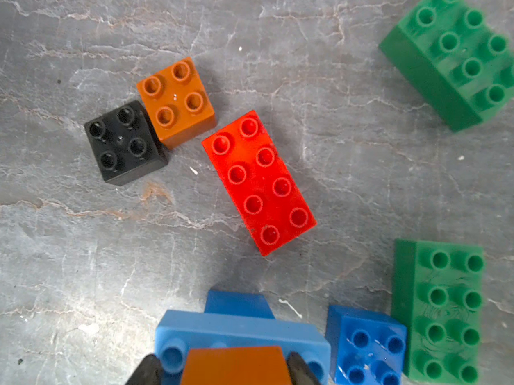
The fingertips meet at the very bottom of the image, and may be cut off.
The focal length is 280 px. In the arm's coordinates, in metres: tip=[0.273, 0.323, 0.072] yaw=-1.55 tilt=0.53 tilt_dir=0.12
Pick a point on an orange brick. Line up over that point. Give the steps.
Orange brick: at (235, 373)
Where the gripper would land: (224, 366)
Offset right in the image ≈ 0.004 m
Offset up in the image ≈ 0.004 m
Image right, in the arm's axes = (cos(yaw), sin(yaw)) = (cos(-1.55), sin(-1.55)) = (0.021, -1.000)
Image up, in the arm's axes = (-sin(yaw), cos(yaw)) = (1.000, 0.021)
Move = offset right × image right + offset up × image up = 0.004 × (0.021, -1.000) + 0.004 × (1.000, 0.021) = (0.004, -0.004) m
Goal = tip + move = (0.273, 0.323) + (0.004, -0.004) = (0.277, 0.319) m
Length of the move = √(0.004² + (-0.004)²) = 0.006 m
Lined up to begin with (within 0.02 m)? 0.006 < 0.02, so yes
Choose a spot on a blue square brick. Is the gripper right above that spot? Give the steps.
Blue square brick: at (367, 349)
Where the gripper would land: (224, 366)
Offset right in the image ≈ 0.068 m
Offset up in the image ≈ -0.011 m (measured parallel to the ground, though from here the point appears above the landing spot)
Image right, in the arm's axes = (cos(yaw), sin(yaw)) = (cos(-1.55), sin(-1.55)) = (0.021, -1.000)
Image up, in the arm's axes = (-sin(yaw), cos(yaw)) = (1.000, 0.021)
Move = offset right × image right + offset up × image up = 0.068 × (0.021, -1.000) + (-0.011) × (1.000, 0.021) = (-0.010, -0.068) m
Goal = tip + move = (0.273, 0.323) + (-0.010, -0.068) = (0.263, 0.255) m
Length of the move = √((-0.010)² + (-0.068)²) = 0.069 m
Lined up (within 0.02 m)? 0.069 ≥ 0.02, so no
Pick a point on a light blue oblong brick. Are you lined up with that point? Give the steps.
Light blue oblong brick: at (237, 331)
Where the gripper would land: (224, 366)
Offset right in the image ≈ 0.004 m
Offset up in the image ≈ 0.008 m
Image right, in the arm's axes = (cos(yaw), sin(yaw)) = (cos(-1.55), sin(-1.55)) = (0.021, -1.000)
Image up, in the arm's axes = (-sin(yaw), cos(yaw)) = (1.000, 0.021)
Move = offset right × image right + offset up × image up = 0.004 × (0.021, -1.000) + 0.008 × (1.000, 0.021) = (0.008, -0.004) m
Goal = tip + move = (0.273, 0.323) + (0.008, -0.004) = (0.281, 0.319) m
Length of the move = √(0.008² + (-0.004)²) = 0.009 m
Lined up (within 0.02 m)? 0.009 < 0.02, so yes
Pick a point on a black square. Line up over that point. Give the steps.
Black square: at (125, 141)
Where the gripper would land: (224, 366)
Offset right in the image ≈ -0.054 m
Offset up in the image ≈ 0.086 m
Image right, in the arm's axes = (cos(yaw), sin(yaw)) = (cos(-1.55), sin(-1.55)) = (0.021, -1.000)
Image up, in the arm's axes = (-sin(yaw), cos(yaw)) = (1.000, 0.021)
Move = offset right × image right + offset up × image up = -0.054 × (0.021, -1.000) + 0.086 × (1.000, 0.021) = (0.085, 0.056) m
Goal = tip + move = (0.273, 0.323) + (0.085, 0.056) = (0.358, 0.379) m
Length of the move = √(0.085² + 0.056²) = 0.102 m
Lined up to begin with (within 0.02 m)? 0.102 ≥ 0.02, so no
